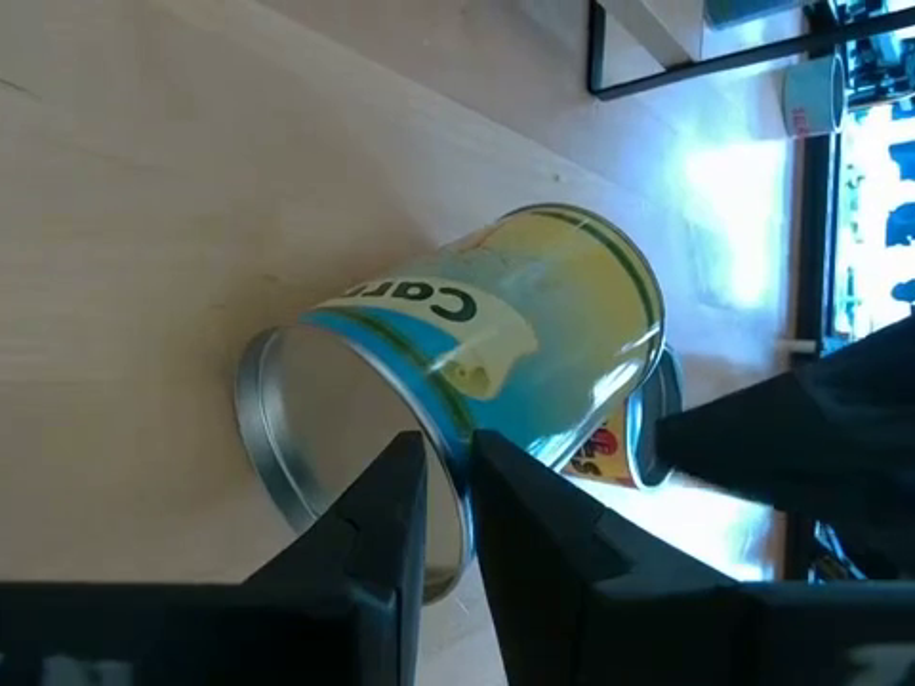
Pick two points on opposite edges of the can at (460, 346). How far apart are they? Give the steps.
Physical span ≈ 11.6 cm
Edges: (294, 526), (587, 210)
Span in the image = sqrt((587 - 294)^2 + (526 - 210)^2) = 431 px
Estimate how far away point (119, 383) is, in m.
0.13
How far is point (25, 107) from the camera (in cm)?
11.8
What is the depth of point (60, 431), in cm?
12.6
